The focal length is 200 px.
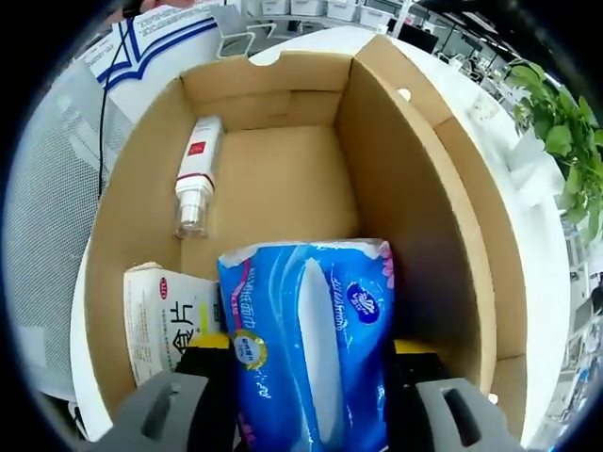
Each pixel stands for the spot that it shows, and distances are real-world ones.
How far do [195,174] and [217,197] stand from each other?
29 mm

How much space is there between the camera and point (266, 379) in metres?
0.067

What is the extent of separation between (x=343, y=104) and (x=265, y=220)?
0.131 m

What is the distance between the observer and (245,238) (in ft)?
0.460

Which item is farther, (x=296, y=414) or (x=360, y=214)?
(x=360, y=214)

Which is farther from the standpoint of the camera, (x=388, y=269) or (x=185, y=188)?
(x=185, y=188)

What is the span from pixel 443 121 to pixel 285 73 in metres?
0.198

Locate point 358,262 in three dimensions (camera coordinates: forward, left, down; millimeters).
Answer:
(90, -22, 9)

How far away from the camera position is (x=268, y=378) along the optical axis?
0.068 meters

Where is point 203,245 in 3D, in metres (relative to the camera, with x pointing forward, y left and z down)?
(0.134, 0.081, 0.002)

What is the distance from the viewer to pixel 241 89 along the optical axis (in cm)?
12.9

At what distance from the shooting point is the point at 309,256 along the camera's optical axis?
0.277 feet

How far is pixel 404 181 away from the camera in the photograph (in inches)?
3.71

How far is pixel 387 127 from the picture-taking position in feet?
0.327

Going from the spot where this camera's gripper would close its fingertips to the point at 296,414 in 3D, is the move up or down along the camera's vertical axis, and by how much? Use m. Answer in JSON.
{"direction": "down", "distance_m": 0.017}

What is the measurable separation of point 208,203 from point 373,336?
14.6cm

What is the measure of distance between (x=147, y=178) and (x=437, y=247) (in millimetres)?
164

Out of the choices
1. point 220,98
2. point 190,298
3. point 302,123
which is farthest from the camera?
point 302,123

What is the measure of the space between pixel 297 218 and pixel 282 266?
0.244 ft

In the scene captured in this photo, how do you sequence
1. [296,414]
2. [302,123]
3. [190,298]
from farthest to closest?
[302,123] → [190,298] → [296,414]

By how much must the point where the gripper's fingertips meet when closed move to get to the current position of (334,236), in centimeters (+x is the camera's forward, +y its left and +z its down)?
(2.1, -0.6, -6.0)

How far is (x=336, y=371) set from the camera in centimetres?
7.1

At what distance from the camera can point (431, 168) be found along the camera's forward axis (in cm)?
7.3

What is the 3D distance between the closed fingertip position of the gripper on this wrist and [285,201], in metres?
0.098

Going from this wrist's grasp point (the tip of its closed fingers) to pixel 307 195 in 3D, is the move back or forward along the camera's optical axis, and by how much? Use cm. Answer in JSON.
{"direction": "forward", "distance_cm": 3.0}

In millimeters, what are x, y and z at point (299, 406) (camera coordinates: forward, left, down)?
(62, 5, 68)

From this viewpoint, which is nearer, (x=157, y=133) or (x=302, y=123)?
(x=157, y=133)
